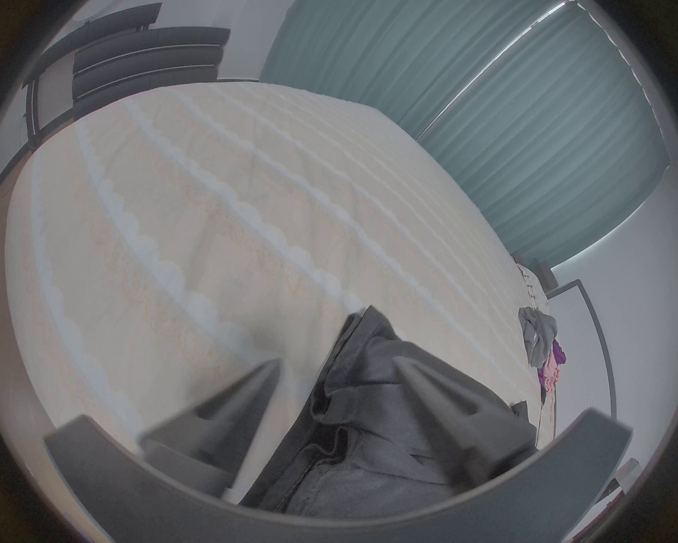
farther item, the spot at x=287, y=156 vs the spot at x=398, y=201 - The spot at x=398, y=201
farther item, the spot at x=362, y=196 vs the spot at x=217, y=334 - The spot at x=362, y=196
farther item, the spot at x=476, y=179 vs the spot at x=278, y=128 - The spot at x=476, y=179
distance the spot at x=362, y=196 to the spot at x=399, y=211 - 3.0 in
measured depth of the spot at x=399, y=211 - 10.9 in
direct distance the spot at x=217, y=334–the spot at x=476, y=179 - 66.2 in
